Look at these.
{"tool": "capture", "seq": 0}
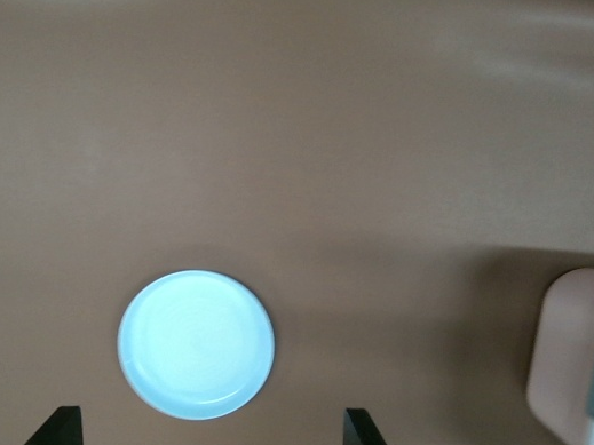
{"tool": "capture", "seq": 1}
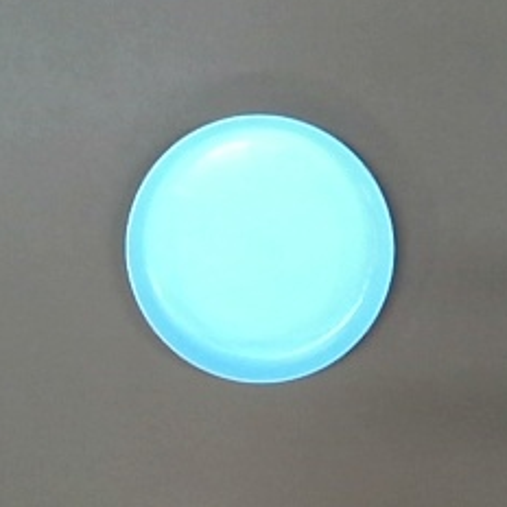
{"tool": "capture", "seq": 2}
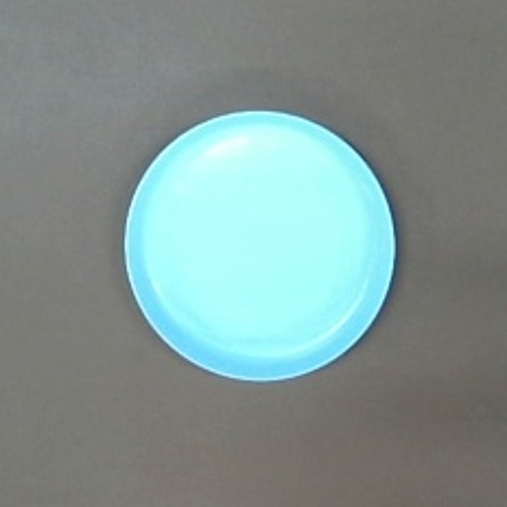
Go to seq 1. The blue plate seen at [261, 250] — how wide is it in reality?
0.187 m
